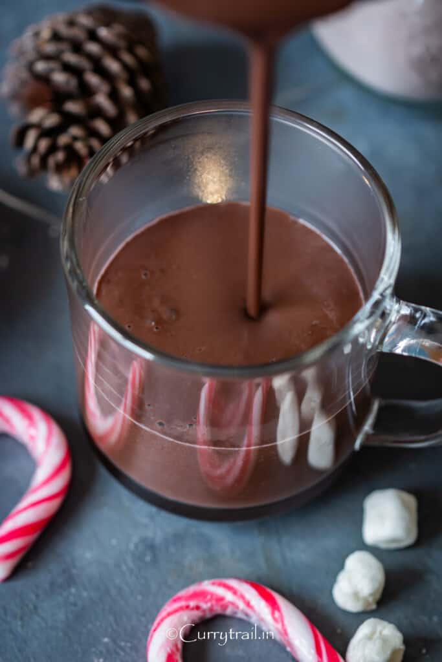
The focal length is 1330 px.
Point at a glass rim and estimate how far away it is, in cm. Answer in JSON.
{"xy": [209, 368], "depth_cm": 32.1}
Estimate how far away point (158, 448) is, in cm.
35.3
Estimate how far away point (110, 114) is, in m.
0.43
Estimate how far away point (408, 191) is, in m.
0.44
